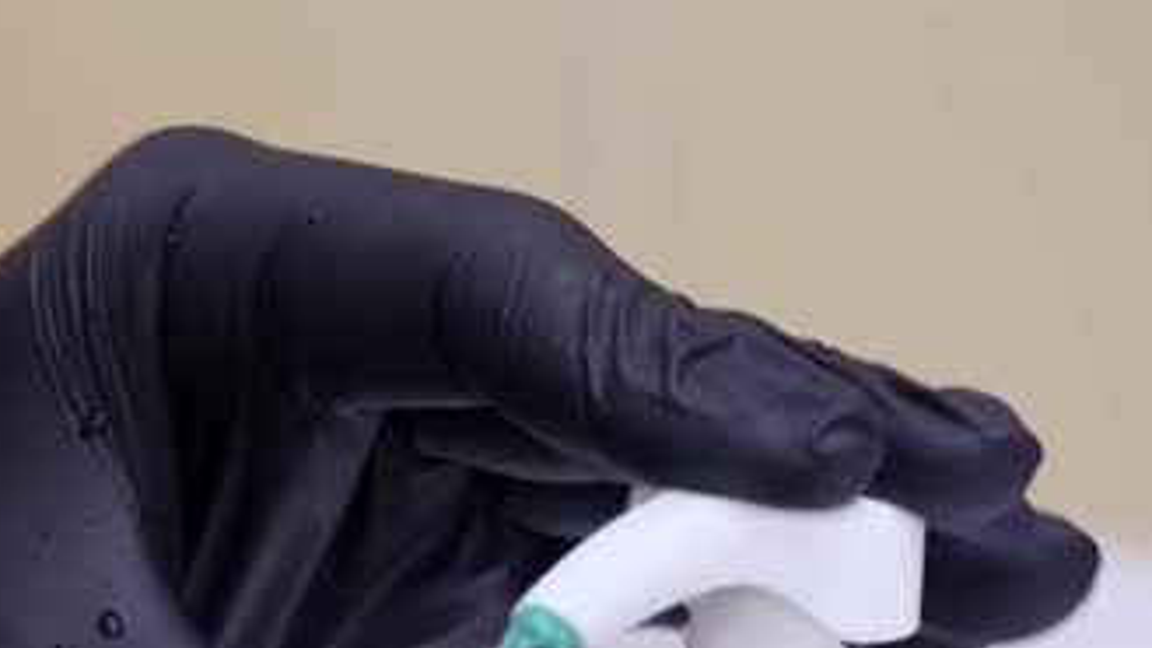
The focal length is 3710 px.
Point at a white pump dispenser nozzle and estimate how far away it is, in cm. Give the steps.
Position in the image: (747, 590)
Endpoints: (533, 586), (915, 600)
Span in pixels = sqrt((915 - 533)^2 + (600 - 586)^2) = 382 px
Actual span: about 4.8 cm
Depth = focal length * actual span / span in pixels = 3710 * 4.8 / 382 = 46.6 cm
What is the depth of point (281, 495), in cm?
53.5
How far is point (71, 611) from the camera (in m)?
0.513
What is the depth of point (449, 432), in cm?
52.6
